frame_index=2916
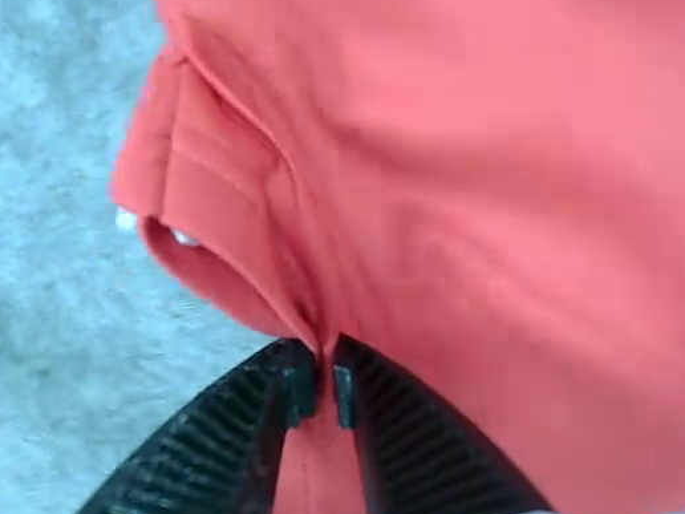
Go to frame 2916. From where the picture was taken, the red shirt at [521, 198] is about 13.7 centimetres away.
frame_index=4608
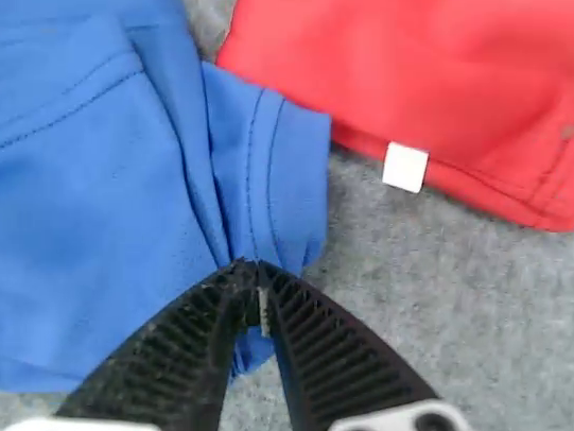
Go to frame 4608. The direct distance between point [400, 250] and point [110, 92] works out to 11.8 centimetres.
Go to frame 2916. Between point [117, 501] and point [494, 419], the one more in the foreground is point [117, 501].
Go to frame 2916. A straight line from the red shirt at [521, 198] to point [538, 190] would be 0.4 centimetres long.
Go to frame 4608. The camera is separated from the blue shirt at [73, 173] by 14.3 centimetres.
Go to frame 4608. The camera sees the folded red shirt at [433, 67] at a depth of 16.2 centimetres.
